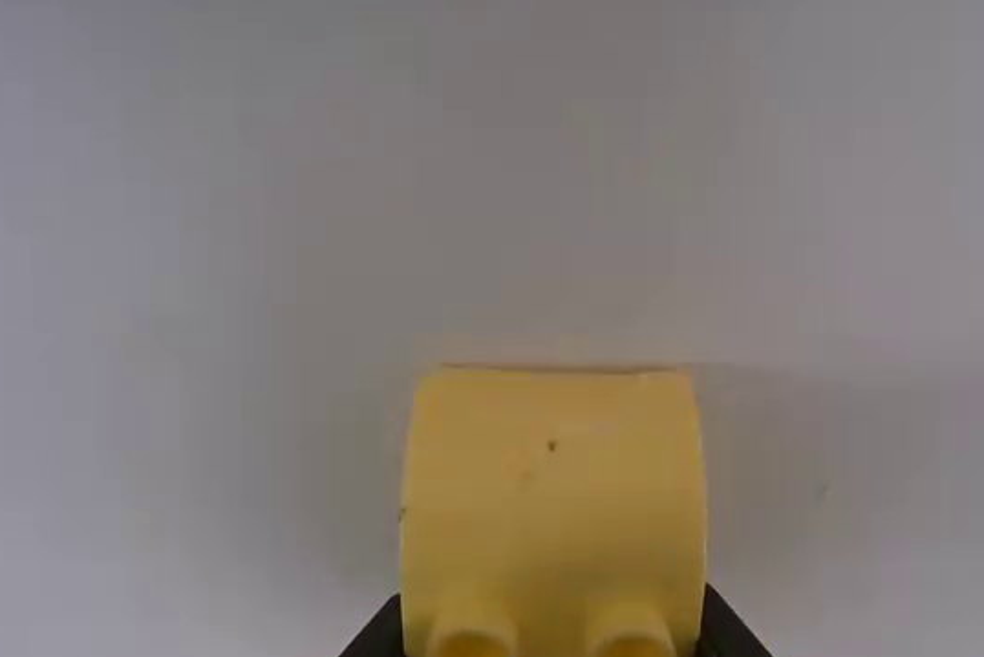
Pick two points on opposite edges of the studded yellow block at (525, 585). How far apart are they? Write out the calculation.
Physical size ≈ 3.1 cm
Opposite edges: (401, 585), (703, 585)
Apparent size = 703 - 401 = 302 px
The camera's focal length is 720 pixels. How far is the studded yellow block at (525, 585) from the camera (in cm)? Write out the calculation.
Distance from the camera = focal length × physical size / apparent size = 720 × 3.1 / 302 = 7.4 cm
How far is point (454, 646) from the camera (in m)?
0.073
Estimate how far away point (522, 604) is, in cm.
7.4
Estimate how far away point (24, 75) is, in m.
0.072
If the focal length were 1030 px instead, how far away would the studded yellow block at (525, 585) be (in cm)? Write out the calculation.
Distance from the camera = focal length × physical size / apparent size = 1030 × 3.1 / 302 = 10.6 cm
